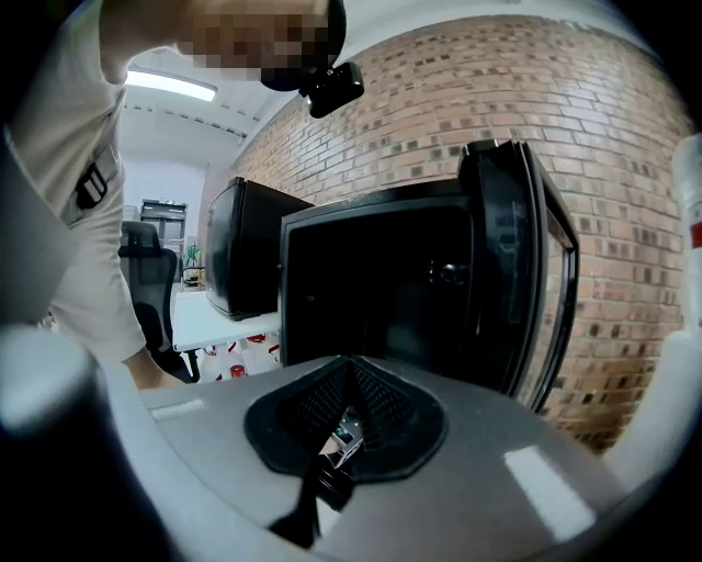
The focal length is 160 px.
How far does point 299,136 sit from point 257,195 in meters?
0.79

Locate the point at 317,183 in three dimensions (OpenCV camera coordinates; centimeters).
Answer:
(-18.1, -48.8, 79.2)

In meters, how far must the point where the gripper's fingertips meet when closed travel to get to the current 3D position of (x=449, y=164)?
0.62

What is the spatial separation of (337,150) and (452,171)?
0.56 m

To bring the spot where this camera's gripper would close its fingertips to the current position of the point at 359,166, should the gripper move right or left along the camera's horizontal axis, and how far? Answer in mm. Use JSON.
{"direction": "right", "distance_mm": 38}

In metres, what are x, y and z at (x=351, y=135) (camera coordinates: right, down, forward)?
(-0.003, -0.680, 0.654)

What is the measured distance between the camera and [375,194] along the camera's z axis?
0.20m

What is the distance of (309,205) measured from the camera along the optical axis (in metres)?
0.71

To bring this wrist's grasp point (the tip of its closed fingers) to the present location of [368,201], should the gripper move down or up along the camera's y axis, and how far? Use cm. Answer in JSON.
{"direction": "up", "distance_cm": 15.2}

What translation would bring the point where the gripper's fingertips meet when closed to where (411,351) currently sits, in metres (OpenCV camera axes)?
(0.190, 0.177, 0.360)

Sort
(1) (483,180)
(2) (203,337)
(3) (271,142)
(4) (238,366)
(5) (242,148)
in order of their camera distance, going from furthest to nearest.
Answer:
(5) (242,148), (3) (271,142), (4) (238,366), (2) (203,337), (1) (483,180)

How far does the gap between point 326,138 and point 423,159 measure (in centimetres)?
59.3

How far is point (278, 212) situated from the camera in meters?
0.57

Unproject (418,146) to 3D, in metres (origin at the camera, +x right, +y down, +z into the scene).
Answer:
(0.240, -0.472, 0.484)

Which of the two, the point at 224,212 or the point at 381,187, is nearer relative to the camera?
the point at 224,212

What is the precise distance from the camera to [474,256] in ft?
0.46

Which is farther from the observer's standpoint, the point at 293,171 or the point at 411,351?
the point at 293,171

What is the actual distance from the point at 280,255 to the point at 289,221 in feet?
0.24

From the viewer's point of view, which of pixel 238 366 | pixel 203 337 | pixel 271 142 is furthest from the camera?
pixel 271 142

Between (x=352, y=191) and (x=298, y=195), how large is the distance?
0.40m

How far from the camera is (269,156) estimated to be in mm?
1164

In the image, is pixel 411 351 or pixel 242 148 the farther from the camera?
pixel 242 148

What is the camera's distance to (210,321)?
0.44 meters

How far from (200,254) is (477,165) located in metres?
6.13

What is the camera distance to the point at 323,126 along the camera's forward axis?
76.7cm

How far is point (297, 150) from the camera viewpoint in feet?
2.97

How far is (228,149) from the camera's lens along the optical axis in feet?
5.95
